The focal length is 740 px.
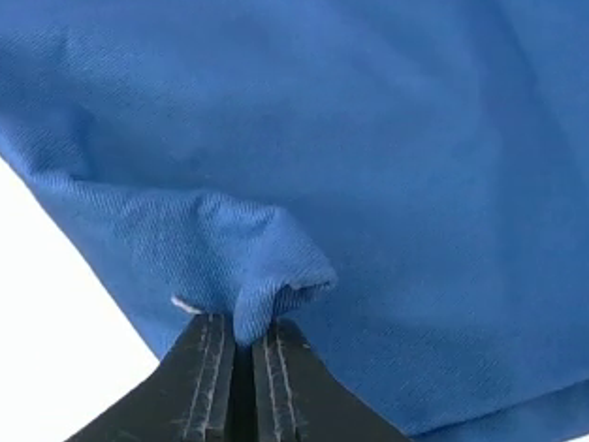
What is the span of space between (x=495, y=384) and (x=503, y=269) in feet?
0.115

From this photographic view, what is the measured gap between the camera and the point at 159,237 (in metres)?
0.153

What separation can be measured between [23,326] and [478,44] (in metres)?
0.269

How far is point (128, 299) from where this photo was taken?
16.2 cm

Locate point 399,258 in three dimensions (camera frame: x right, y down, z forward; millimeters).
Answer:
(32, 11, 228)

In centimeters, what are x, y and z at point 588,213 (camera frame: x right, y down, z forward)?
(9.1, -0.2, 23.6)

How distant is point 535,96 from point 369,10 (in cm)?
6.0

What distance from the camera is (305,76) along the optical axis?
249 millimetres

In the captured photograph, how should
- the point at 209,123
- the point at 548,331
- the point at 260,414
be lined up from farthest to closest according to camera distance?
the point at 209,123 → the point at 548,331 → the point at 260,414

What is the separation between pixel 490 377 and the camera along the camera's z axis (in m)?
0.218

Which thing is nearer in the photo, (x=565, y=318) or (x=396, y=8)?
(x=565, y=318)

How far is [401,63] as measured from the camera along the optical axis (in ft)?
0.802

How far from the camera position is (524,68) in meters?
0.240

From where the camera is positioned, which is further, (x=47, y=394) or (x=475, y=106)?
(x=47, y=394)

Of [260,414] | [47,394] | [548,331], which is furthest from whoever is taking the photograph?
[47,394]

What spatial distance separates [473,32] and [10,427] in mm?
312

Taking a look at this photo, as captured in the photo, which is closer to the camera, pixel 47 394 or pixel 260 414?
pixel 260 414

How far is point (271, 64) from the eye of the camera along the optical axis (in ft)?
0.820

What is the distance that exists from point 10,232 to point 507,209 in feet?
0.844

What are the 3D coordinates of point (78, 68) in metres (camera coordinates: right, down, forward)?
(-0.073, -0.051, 0.246)

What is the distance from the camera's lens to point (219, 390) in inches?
3.96

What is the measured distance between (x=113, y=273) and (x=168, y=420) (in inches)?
3.19

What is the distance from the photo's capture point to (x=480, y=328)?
221 millimetres
